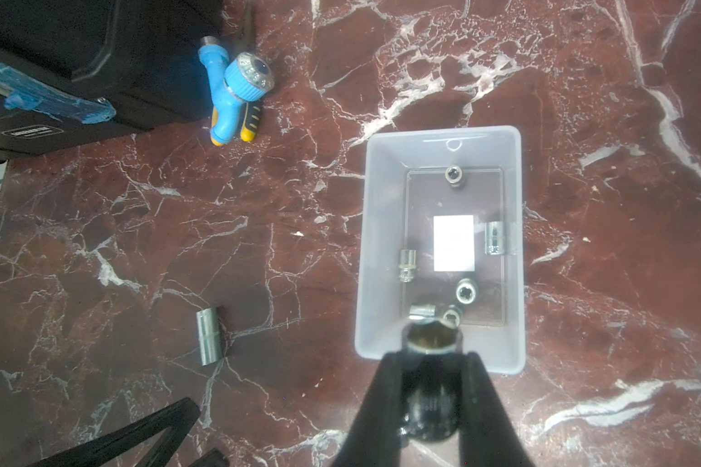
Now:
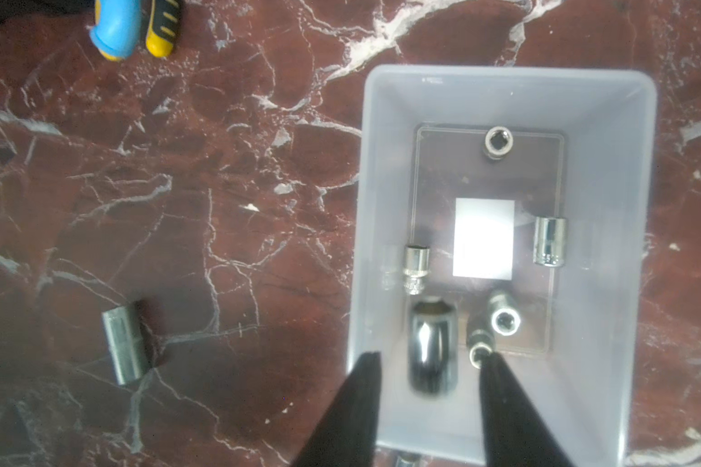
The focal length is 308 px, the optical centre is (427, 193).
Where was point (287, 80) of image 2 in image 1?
[324, 149]
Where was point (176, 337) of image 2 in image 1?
[242, 331]
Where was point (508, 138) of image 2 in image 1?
[459, 173]
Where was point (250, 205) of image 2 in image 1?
[298, 232]
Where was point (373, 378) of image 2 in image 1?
on the gripper
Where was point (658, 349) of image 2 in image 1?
[585, 317]
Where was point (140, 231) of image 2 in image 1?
[224, 256]
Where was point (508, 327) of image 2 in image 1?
[468, 297]
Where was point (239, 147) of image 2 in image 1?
[292, 194]
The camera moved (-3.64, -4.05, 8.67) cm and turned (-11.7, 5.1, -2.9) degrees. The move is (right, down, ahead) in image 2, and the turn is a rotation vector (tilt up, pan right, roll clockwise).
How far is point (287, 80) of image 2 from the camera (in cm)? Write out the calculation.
Match in image 1: (324, 149)
Lens distortion: small, but non-square pixels can throw off triangulation
Depth: about 20.6 cm
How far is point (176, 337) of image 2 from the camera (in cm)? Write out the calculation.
Match in image 1: (242, 331)
Lens distortion: small, but non-square pixels can throw off triangulation
Depth: about 21.9 cm
